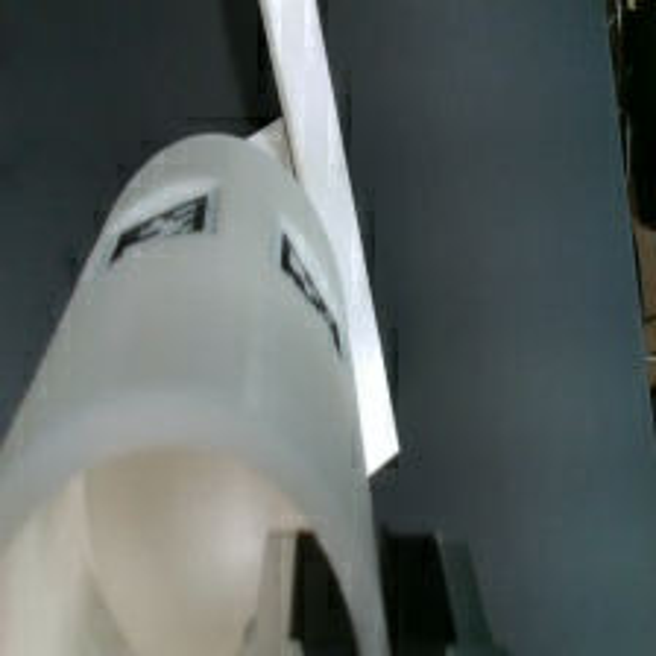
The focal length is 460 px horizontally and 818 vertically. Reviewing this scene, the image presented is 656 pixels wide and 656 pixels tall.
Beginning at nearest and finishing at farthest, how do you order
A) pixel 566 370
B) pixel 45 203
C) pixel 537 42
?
pixel 45 203, pixel 537 42, pixel 566 370

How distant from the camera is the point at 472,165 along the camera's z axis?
0.255 meters

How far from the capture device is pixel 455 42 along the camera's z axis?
0.246 meters

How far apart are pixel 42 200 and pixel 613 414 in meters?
0.323

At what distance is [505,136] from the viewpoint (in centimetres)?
25.7

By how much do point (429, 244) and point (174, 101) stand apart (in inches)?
5.42

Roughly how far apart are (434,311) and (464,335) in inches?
0.78

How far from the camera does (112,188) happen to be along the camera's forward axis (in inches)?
8.72

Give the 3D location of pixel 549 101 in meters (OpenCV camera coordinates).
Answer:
(0.121, -0.070, 0.259)

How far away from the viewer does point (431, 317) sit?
259mm

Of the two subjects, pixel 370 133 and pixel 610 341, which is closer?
pixel 370 133

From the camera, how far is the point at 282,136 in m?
0.222

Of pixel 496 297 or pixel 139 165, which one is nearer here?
pixel 139 165

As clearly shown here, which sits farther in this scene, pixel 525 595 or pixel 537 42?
pixel 525 595

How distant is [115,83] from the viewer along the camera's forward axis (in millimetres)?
217

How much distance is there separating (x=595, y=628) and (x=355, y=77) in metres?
0.249

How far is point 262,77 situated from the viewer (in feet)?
0.751

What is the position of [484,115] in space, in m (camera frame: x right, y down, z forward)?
(0.083, -0.064, 0.253)

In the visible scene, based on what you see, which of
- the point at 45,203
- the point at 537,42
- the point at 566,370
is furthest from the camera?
the point at 566,370

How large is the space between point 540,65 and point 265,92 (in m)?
0.151

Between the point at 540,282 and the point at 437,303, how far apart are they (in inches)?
2.48

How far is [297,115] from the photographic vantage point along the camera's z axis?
0.204 meters

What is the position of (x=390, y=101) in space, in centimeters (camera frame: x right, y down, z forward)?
(3.1, -6.5, 24.3)
